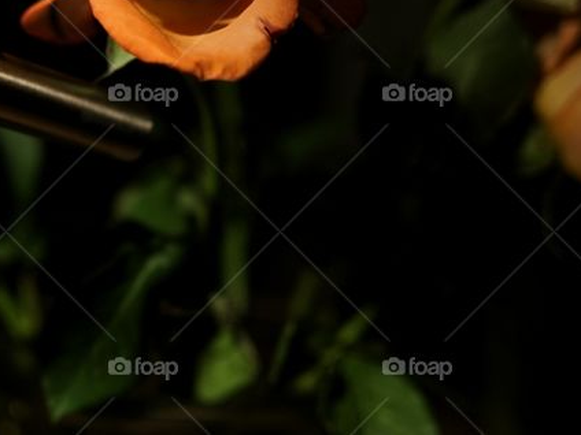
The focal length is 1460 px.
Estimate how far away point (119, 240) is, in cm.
40.2
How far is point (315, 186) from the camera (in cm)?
42.0
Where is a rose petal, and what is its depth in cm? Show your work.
Location: (200, 22)
Opposite edges: (102, 22), (293, 19)
Span in pixels = √((293 - 102)² + (22 - 19)²) = 191 px
Real span ≈ 4.4 cm
Distance from the camera = focal length · real span / span in pixels = 1460 · 4.4 / 191 = 33.6 cm
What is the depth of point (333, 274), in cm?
41.4
